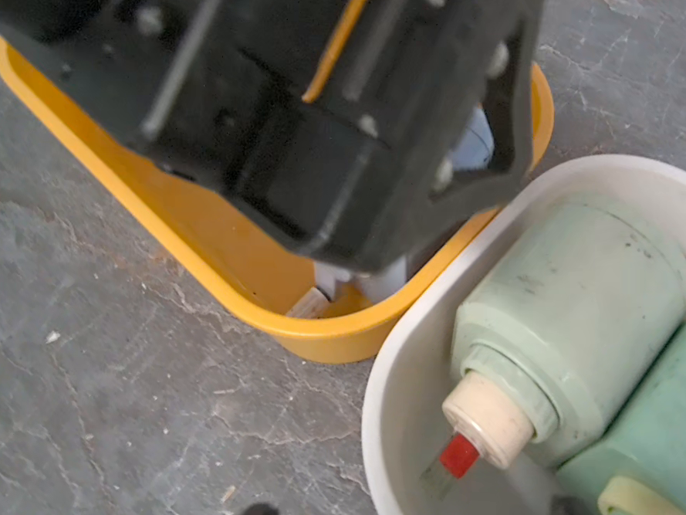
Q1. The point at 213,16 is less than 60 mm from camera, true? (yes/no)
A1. no

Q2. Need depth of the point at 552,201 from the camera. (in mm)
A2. 192 mm.

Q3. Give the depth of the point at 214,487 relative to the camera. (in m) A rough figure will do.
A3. Around 0.22 m.

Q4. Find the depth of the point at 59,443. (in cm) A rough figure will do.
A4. Somewhere near 23 cm.

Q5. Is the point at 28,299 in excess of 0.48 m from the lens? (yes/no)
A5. no

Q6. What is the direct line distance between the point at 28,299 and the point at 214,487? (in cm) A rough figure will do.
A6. It's about 13 cm.

